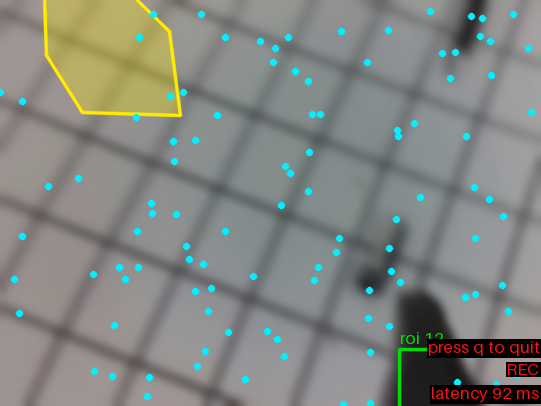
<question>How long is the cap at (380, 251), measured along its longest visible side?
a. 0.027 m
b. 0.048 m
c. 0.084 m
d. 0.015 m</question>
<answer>b</answer>
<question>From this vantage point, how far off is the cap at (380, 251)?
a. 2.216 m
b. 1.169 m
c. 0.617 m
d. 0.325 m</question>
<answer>d</answer>
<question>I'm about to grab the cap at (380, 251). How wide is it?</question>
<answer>0.019 m</answer>
